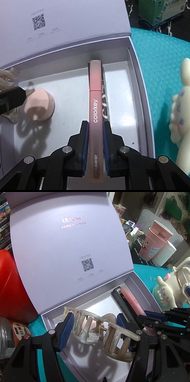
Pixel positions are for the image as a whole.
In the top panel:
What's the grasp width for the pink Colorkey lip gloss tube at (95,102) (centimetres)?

Approximately 1.3 cm.

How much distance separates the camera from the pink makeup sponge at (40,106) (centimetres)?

That's 17.0 cm.

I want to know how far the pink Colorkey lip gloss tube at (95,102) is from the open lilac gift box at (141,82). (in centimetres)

It comes to 5.1 cm.

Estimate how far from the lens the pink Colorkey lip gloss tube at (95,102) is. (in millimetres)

Around 124 mm.

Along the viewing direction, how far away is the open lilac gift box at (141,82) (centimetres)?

Estimated at 12.1 cm.

